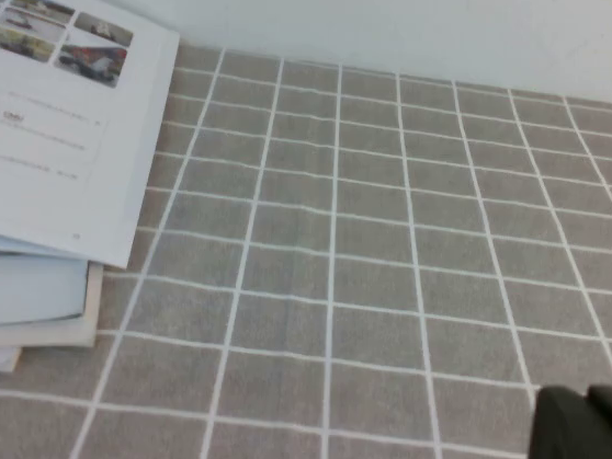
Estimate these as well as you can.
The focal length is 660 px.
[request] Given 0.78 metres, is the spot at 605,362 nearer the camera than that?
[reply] Yep
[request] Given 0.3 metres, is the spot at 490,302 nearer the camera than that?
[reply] Nope
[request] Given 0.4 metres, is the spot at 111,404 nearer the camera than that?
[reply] Yep
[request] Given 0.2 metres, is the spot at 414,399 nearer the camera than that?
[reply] Nope
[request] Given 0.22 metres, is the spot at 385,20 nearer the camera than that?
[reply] Nope
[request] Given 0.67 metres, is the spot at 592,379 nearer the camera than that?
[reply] Yep
